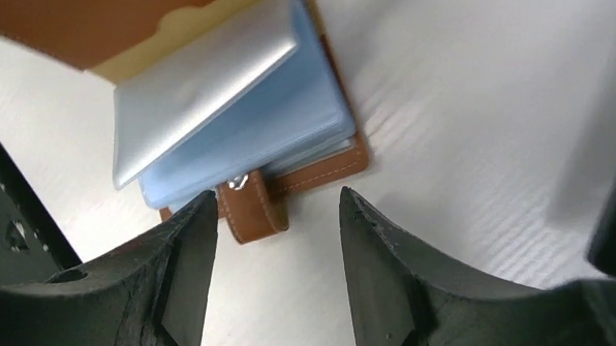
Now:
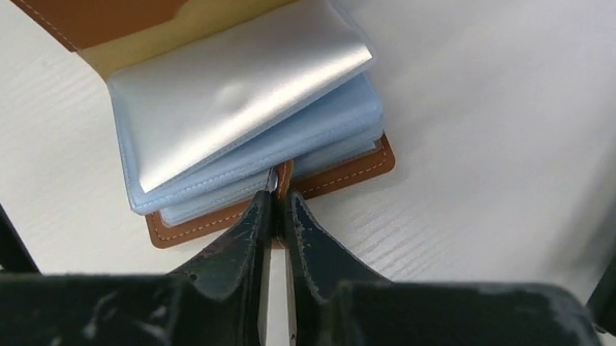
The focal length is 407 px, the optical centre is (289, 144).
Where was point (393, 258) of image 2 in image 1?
hidden
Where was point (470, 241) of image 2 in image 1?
[461, 196]
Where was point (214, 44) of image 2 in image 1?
[162, 60]
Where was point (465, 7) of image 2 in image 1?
out of view
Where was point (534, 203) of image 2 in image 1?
[529, 141]
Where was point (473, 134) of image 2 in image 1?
[440, 80]
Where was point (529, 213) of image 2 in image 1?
[525, 153]
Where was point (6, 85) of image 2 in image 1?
[48, 135]
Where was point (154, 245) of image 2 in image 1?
hidden
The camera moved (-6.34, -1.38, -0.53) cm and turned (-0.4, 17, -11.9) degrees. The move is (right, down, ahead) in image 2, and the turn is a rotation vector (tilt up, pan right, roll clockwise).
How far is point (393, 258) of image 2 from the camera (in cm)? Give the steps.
In image 1: hidden, so can't triangulate
Estimated depth: about 17.0 cm
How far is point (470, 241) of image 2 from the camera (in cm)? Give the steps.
In image 1: (461, 196)
Lens distortion: small
Without the rotation = (461, 196) rotated by (0.4, -17, 11.9) degrees = (319, 209)
Shift in x = 319 - 470 = -151 px
Pixels from centre = 319 - 289 = 30 px
Depth = (focal length * move right - pixels from centre * move ahead) / shift = (407 * (-6.34) - 30 * (-0.53)) / (-151) = (-2580.38 - (-15.9)) / (-151) = -2564.48 / (-151) = 17.0 cm
